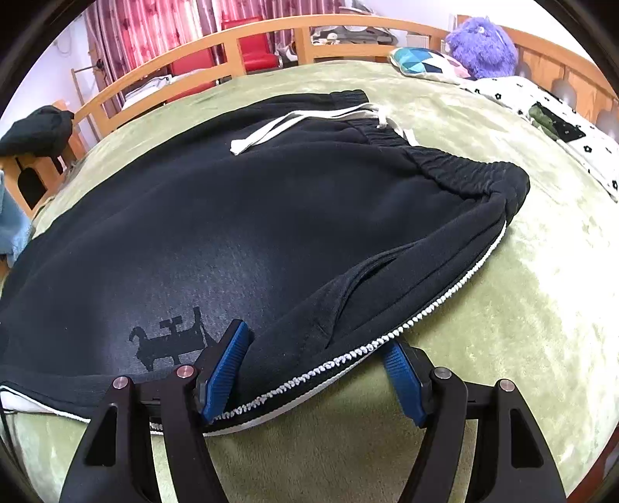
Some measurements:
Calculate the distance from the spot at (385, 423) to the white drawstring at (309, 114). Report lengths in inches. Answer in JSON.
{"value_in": 11.9}

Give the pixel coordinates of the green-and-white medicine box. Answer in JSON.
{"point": null}

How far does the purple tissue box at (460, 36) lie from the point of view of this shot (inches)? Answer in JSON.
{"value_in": null}

